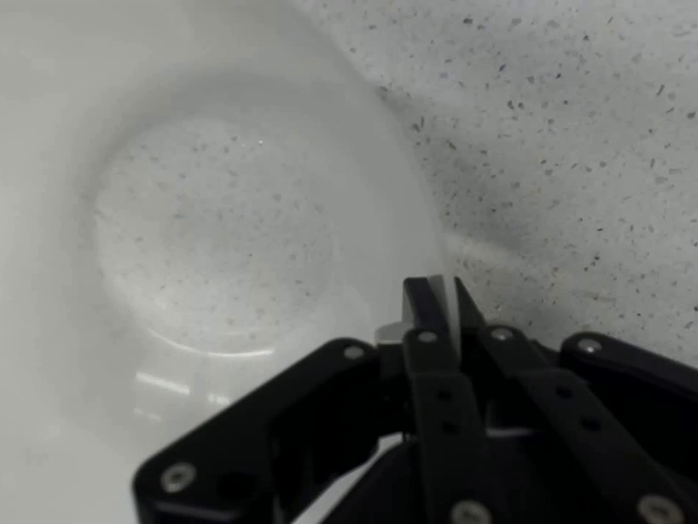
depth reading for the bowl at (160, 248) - 23.2 cm.
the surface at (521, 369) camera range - 11.0 cm.
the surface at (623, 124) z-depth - 19.8 cm.
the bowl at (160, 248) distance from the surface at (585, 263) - 18.0 cm.
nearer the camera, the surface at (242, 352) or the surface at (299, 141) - The surface at (299, 141).
